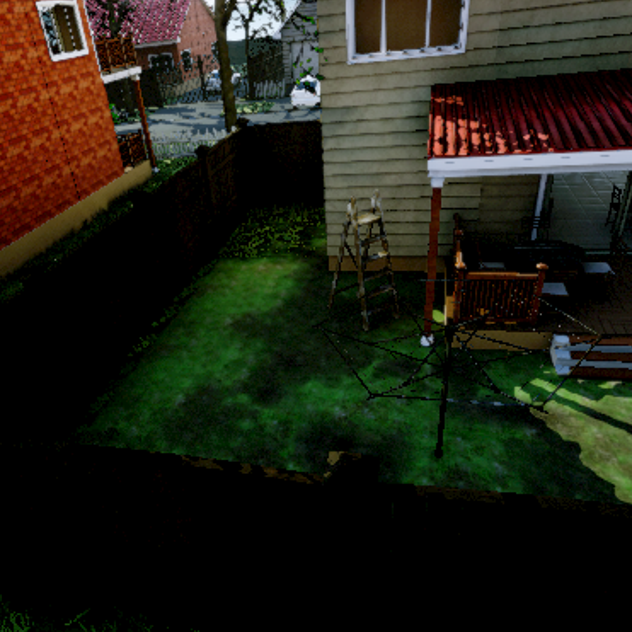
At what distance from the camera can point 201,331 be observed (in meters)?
10.4

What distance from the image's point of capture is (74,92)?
15.9m

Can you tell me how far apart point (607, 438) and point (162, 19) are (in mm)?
45313

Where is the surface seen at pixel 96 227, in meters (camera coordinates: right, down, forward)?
(-6.69, -2.63, 16.06)

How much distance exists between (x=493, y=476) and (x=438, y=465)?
2.11 ft

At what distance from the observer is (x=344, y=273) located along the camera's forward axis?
12.3 metres

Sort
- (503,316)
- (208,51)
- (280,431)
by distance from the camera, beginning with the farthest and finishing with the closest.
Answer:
(208,51) > (503,316) > (280,431)

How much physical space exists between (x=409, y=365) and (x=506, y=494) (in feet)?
18.1

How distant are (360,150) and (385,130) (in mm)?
596

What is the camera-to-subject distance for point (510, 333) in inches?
360

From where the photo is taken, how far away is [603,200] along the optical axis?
46.2ft

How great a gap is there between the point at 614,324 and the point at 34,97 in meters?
14.4

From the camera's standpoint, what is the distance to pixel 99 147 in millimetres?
17249

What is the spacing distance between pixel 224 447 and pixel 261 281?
538cm

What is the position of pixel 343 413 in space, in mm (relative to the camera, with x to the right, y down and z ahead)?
(363, 1459, 8033)

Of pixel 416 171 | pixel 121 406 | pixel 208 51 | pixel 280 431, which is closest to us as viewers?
pixel 280 431

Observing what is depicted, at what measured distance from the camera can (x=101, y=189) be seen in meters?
17.4

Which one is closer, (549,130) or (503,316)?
(549,130)

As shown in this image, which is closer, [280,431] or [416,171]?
[280,431]

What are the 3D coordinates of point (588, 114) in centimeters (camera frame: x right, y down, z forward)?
(379, -279, 849)

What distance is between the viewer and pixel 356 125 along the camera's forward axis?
35.7 feet

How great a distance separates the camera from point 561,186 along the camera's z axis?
1521 centimetres
